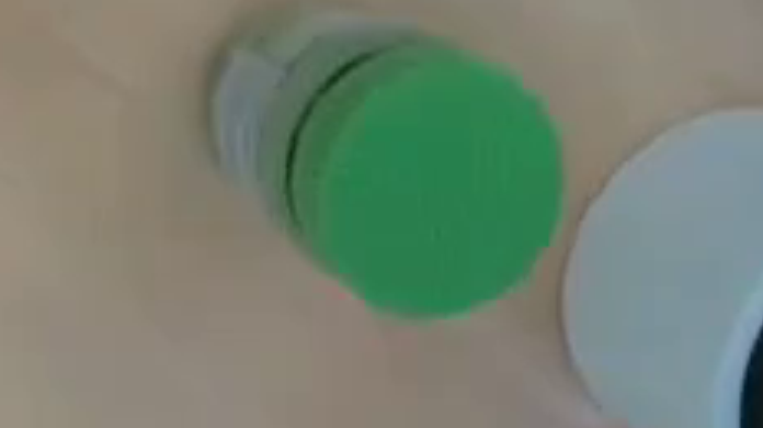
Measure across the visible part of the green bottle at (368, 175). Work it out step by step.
Actual size ≈ 4.1 cm
Edges: (314, 262), (450, 44)
Size in the image = sqrt((450 - 314)^2 + (262 - 44)^2) = 257 px
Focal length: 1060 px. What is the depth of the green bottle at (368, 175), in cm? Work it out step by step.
Distance from the camera = focal length * actual size / size in the image = 1060 * 4.1 / 257 = 16.9 cm
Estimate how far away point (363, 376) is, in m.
0.277
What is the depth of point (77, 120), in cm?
24.2
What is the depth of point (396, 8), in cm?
24.5
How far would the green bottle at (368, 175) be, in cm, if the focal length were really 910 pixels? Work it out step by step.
Distance from the camera = focal length * actual size / size in the image = 910 * 4.1 / 257 = 14.5 cm
